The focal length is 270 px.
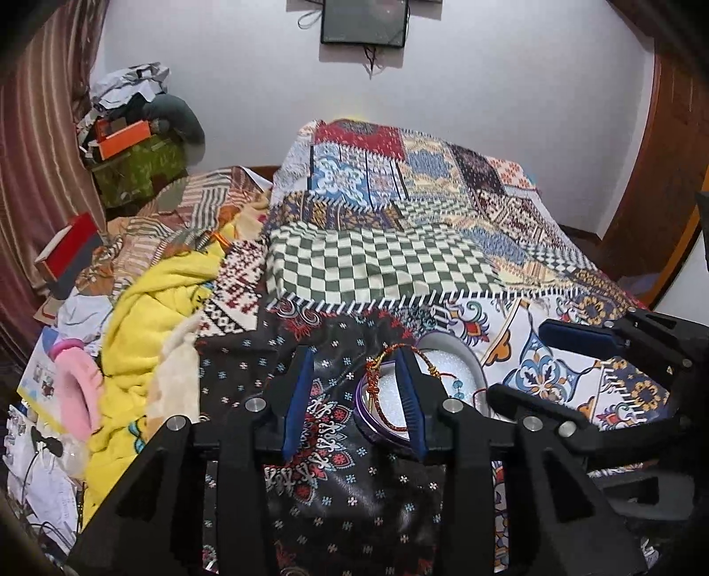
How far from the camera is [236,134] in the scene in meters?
1.263

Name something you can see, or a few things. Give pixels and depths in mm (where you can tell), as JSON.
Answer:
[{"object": "wooden door", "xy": [664, 176]}, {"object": "yellow blanket", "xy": [146, 319], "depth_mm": 281}]

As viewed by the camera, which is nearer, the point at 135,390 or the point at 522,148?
the point at 135,390

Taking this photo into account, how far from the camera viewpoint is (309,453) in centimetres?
15.9

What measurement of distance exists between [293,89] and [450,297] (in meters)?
1.397

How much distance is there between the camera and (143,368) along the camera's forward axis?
251 mm

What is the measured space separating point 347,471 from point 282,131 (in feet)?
5.047

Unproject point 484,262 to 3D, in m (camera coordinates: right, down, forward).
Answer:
(0.150, -0.027, 0.293)

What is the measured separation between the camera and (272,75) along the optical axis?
104.3cm

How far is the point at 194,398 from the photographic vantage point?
20.1 centimetres

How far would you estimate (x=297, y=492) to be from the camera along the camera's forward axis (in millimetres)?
138

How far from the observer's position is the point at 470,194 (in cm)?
60.1

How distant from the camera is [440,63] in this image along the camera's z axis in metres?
0.987

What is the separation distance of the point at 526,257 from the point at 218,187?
3.016ft

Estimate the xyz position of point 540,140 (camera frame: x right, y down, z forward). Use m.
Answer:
(1.143, -0.895, 1.216)

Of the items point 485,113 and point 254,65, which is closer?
point 254,65

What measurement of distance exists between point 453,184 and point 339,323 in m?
0.527
